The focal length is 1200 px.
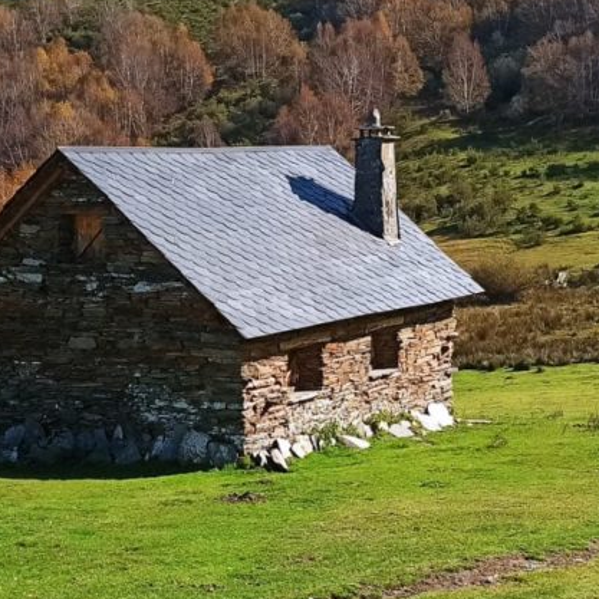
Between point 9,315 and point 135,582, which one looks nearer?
point 135,582

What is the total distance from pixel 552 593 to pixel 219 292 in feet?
31.2

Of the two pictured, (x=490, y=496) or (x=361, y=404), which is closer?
(x=490, y=496)

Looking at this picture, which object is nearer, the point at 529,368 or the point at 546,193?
the point at 529,368

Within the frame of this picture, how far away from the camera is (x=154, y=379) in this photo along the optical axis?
819 inches

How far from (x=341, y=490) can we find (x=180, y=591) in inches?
205

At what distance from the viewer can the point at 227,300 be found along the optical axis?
20.0 m

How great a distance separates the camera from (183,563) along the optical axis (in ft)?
45.3

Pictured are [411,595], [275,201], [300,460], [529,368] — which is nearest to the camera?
[411,595]

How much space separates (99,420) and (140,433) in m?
0.91

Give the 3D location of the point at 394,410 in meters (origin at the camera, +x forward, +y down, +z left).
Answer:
(23.60, 2.17, -1.86)

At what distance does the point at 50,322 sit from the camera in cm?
2181

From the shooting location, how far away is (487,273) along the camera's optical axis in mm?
51566

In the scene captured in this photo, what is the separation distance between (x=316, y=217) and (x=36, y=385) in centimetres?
658

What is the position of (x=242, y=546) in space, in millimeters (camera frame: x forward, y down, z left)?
(14498, 2971, 692)

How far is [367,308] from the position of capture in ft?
72.9

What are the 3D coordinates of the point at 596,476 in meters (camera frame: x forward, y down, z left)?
(17.78, 2.61, -4.39)

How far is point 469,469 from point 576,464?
1662mm

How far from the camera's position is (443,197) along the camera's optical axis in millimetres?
75631

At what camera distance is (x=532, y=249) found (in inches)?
2370

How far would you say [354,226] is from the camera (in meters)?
25.0

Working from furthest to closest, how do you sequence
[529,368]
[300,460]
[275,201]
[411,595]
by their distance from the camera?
[529,368] → [275,201] → [300,460] → [411,595]

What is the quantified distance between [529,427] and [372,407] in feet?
9.79
